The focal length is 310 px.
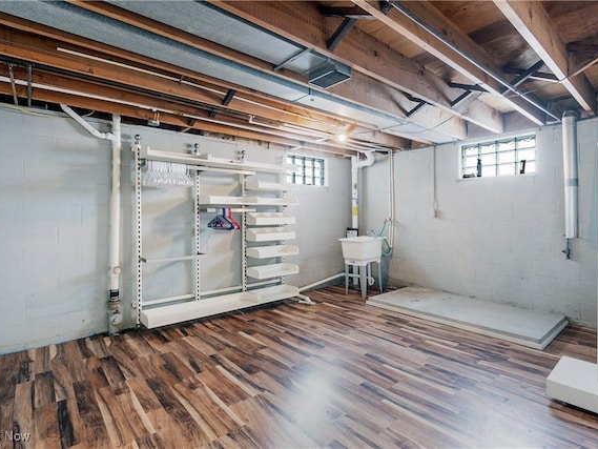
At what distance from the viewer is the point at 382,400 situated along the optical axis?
2.01 metres

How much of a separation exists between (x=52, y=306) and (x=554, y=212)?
17.3 ft

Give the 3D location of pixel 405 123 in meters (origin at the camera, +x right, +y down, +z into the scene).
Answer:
(1.10, -1.04, 3.19)

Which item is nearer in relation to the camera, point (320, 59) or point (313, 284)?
point (320, 59)

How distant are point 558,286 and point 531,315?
0.47 m

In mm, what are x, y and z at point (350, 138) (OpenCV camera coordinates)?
(696, -1156, 4160)

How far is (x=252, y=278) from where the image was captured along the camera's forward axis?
13.8 ft

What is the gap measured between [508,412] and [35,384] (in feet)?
10.5

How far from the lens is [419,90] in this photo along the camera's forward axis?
2.48m

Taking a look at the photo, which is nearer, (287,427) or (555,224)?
(287,427)

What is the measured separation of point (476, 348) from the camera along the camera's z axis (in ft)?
8.95

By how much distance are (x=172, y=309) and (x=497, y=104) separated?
13.8 feet

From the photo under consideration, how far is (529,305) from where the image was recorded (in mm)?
3602

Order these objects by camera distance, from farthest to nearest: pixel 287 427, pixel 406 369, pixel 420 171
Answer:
1. pixel 420 171
2. pixel 406 369
3. pixel 287 427

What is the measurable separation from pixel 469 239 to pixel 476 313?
1092 mm

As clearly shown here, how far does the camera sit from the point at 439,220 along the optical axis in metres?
4.42

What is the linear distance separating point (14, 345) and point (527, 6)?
447 centimetres

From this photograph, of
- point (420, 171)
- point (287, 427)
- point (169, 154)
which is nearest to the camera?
point (287, 427)

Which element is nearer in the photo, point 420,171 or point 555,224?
point 555,224

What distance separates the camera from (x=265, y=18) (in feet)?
5.13

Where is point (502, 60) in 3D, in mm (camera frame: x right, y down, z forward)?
(1574, -1264, 2356)

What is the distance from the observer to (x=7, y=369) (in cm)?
251

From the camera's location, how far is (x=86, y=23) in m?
1.59
